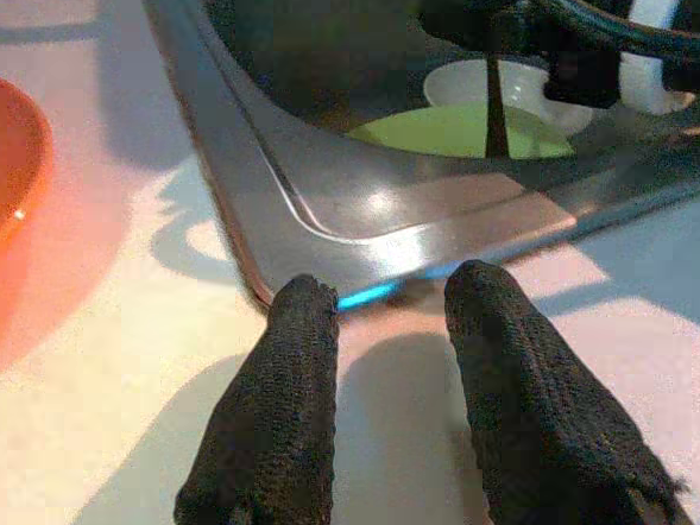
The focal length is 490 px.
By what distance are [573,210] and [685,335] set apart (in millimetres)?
46

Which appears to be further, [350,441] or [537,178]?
[537,178]

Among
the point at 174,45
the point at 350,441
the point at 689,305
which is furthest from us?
the point at 174,45

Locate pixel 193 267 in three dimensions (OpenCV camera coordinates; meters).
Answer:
(-0.047, 0.002, 0.144)

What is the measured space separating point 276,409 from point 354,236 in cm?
8.5

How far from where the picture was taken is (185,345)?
0.126m

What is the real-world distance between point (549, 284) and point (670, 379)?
3.7cm

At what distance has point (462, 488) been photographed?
0.327ft

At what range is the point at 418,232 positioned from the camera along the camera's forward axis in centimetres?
14.3

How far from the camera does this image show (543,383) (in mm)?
64

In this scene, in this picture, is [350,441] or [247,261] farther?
[247,261]

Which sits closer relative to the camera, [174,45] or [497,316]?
[497,316]

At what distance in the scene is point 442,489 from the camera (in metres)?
0.099

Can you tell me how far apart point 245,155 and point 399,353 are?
97mm

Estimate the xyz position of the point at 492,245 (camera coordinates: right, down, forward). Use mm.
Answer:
(41, -5, 137)

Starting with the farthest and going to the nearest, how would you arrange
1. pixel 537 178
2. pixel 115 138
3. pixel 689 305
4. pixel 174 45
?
pixel 174 45 > pixel 115 138 > pixel 537 178 > pixel 689 305

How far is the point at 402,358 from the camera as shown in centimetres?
12.1

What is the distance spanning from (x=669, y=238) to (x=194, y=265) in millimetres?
148

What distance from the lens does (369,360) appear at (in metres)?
0.120

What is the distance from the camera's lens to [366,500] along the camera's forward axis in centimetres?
9.8

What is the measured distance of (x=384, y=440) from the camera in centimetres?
10.7

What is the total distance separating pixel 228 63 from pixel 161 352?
6.52 inches

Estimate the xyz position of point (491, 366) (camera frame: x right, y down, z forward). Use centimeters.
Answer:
(2.2, 1.6, 7.5)
